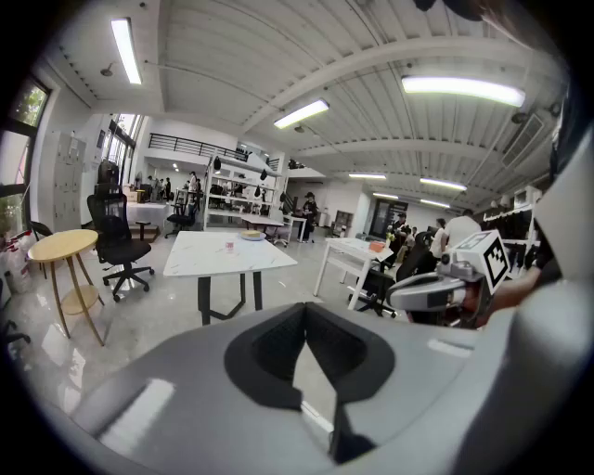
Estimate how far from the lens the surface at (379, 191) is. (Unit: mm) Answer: 5686
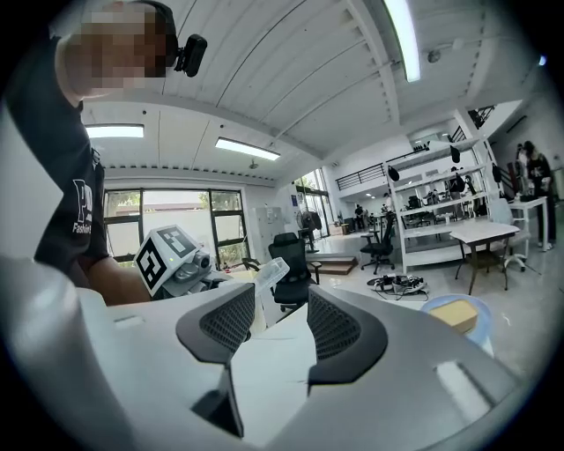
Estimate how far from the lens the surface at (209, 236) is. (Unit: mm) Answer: 3182
